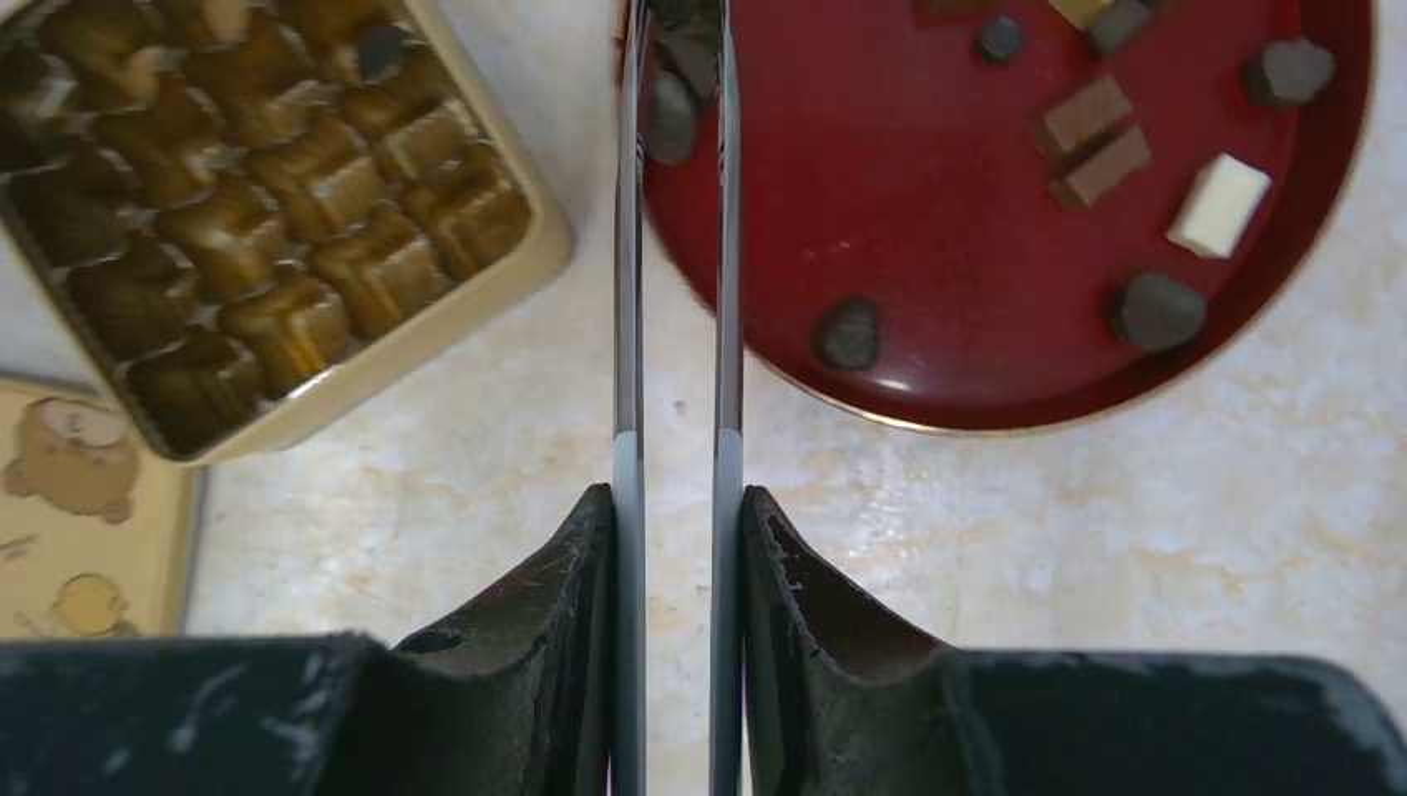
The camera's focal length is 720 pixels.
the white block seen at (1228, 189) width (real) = 2.5 cm
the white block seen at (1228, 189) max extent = 4.0 cm
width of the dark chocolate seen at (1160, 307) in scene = 3.6 cm
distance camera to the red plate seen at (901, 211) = 31.2 cm
